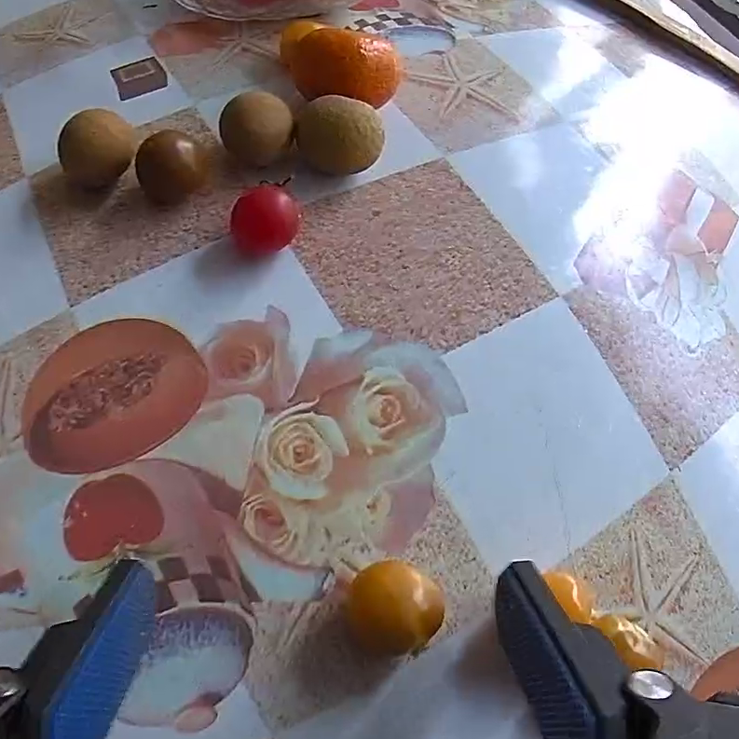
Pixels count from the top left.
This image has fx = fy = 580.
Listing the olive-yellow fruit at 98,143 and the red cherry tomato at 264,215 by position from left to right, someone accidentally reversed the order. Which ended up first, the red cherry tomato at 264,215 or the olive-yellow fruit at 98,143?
the red cherry tomato

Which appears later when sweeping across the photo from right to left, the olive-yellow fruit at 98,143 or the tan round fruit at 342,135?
the olive-yellow fruit

